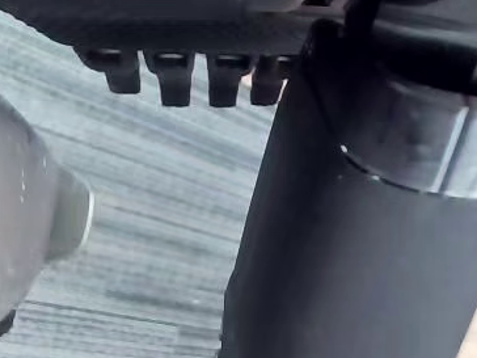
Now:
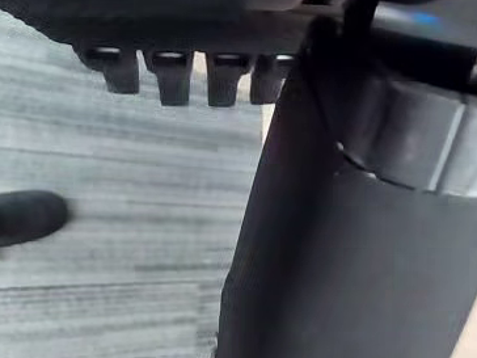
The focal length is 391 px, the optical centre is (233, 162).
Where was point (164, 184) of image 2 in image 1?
[165, 195]
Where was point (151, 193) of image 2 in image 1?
[147, 203]
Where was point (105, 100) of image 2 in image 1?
hidden
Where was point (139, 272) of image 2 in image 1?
[110, 298]
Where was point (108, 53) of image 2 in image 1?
on the gripper
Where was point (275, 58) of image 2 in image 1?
on the gripper
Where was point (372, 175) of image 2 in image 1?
on the gripper
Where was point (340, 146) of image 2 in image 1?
on the gripper
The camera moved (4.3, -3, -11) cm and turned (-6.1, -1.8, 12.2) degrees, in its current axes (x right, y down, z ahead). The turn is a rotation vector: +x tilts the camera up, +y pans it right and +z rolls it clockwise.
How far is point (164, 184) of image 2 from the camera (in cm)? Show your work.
In image 1: (165, 195)
Lens distortion: small
With the camera's turn undone = (165, 195) rotated by (6.1, 1.8, -12.2) degrees = (182, 166)
Parallax in x = 182 - 164 = 18 px
Pixels from centre = 182 - 233 = -51 px
Depth = (focal length * move right - pixels from centre * move ahead) / parallax = (391 * 4.3 - (-51) * (-11)) / 18 = (1681.3 - 561) / 18 = 1120.3 / 18 = 62.2 cm
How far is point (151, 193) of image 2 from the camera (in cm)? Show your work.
In image 1: (147, 203)
Lens distortion: small
With the camera's turn undone = (147, 203) rotated by (6.1, 1.8, -12.2) degrees = (166, 177)
Parallax in y = 177 - 193 = -16 px
Pixels from centre = 177 - 162 = 15 px
Depth = (focal length * move down - pixels from centre * move ahead) / parallax = (391 * (-3) - 15 * (-11)) / (-16) = (-1173 - (-165)) / (-16) = -1008 / (-16) = 63.0 cm
